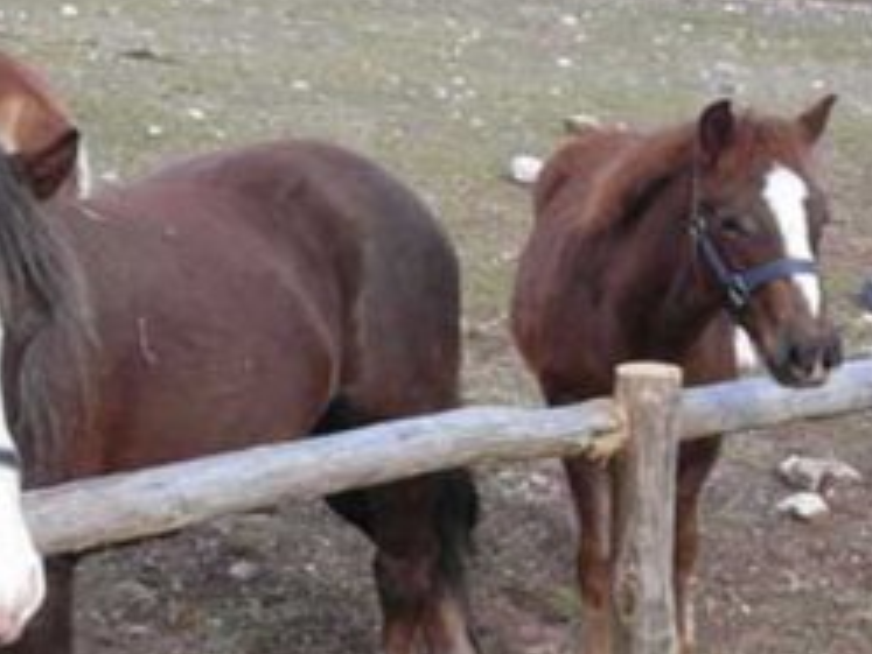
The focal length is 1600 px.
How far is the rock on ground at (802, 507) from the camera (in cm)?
580.1
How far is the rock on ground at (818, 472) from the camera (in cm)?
610.2
